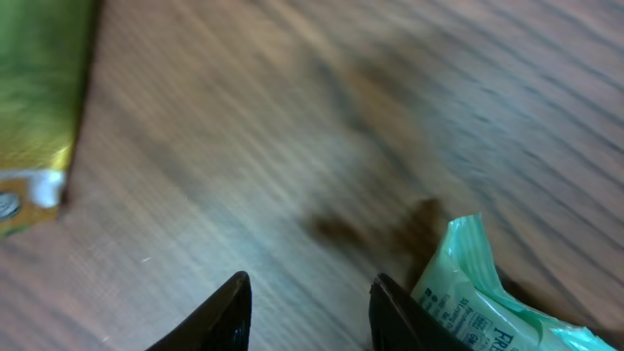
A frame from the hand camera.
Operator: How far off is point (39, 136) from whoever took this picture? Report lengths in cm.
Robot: ~12.1 cm.
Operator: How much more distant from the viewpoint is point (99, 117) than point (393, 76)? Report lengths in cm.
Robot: ~2.8 cm.
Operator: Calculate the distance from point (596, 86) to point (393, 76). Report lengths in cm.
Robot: ~5.8 cm.
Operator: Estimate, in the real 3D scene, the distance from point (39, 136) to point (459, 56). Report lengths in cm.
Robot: ~15.5 cm.
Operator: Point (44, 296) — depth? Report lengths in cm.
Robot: ~15.5 cm.
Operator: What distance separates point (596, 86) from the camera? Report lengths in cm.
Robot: ~9.2 cm.
